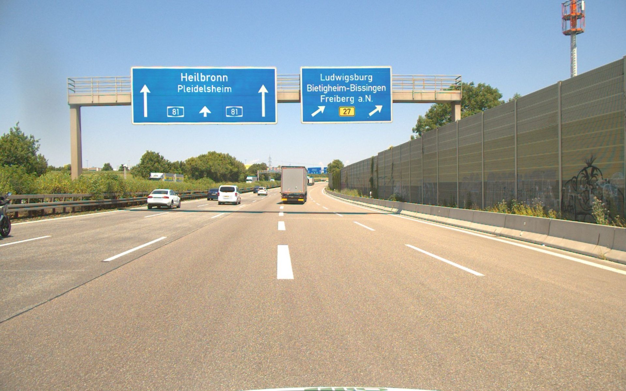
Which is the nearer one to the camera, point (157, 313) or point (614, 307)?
point (157, 313)

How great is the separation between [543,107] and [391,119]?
1400 cm

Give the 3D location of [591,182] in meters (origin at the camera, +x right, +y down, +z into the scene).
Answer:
(9.36, -0.31, 18.02)

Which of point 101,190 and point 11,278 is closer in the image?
point 11,278

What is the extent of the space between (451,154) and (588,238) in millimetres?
18690

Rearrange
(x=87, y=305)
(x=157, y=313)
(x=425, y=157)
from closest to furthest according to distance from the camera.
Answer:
(x=157, y=313) < (x=87, y=305) < (x=425, y=157)

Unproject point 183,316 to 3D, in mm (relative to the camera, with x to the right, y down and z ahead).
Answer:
(-1634, 1443, 6395)

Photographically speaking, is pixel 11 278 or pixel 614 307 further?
pixel 11 278

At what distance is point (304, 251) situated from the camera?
13.4 meters

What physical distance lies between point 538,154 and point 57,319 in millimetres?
20086

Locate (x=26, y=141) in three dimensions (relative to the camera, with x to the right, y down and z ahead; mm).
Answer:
(-39064, -6472, 70493)

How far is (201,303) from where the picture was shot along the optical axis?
7167 millimetres

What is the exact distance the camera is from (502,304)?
742 centimetres

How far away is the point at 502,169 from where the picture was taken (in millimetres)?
25527

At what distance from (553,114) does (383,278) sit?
14389 millimetres

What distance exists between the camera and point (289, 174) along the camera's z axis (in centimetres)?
5638

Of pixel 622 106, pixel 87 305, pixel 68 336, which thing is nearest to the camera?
pixel 68 336

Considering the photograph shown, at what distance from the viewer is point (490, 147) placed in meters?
27.1

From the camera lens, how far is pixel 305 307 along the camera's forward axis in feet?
23.1

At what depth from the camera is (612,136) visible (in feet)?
55.1

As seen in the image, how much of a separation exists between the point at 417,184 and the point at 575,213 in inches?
897

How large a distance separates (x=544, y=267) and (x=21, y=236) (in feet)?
47.0

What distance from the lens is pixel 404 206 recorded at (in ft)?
124
